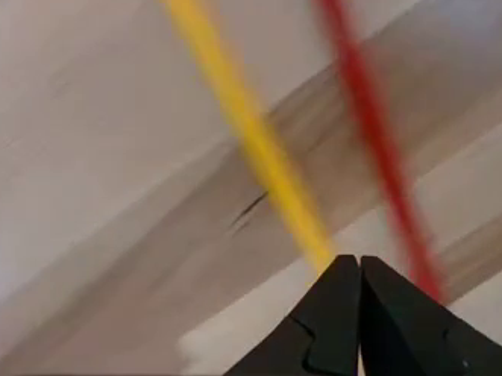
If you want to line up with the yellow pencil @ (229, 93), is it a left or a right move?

left

